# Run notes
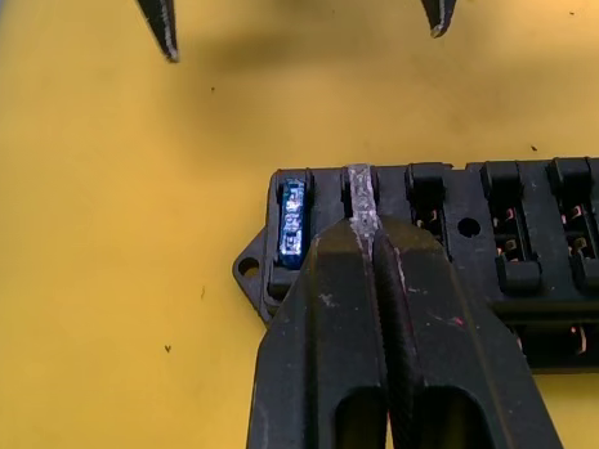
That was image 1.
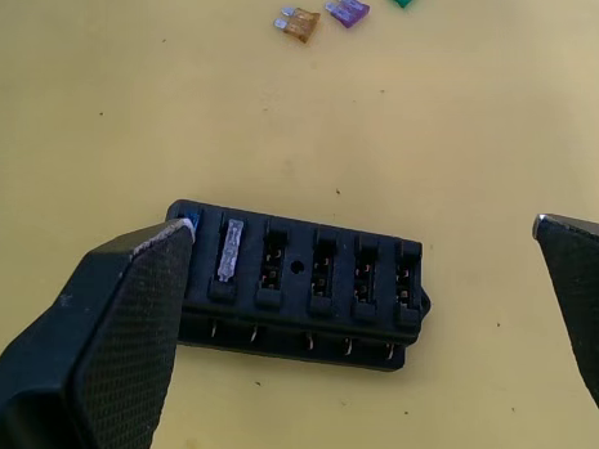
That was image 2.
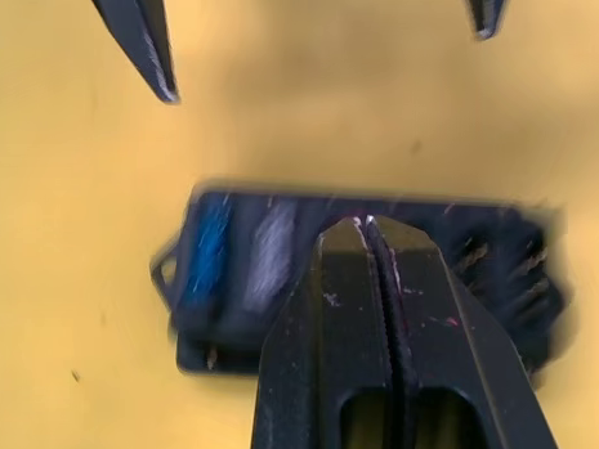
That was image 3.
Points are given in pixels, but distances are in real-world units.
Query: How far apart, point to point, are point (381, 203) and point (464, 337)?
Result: 2.8in
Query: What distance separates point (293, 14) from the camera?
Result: 6.6in
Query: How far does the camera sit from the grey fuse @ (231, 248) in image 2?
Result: 6.6in
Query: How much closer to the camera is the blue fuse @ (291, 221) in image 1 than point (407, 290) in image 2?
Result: 2.4in
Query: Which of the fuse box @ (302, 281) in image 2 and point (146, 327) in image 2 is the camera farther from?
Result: The fuse box @ (302, 281) in image 2
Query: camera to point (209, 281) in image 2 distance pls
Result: 6.4in
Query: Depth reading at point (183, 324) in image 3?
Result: 5.0in
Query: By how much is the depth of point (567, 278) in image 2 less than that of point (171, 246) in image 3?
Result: 2.2in
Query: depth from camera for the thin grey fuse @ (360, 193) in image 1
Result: 4.5in
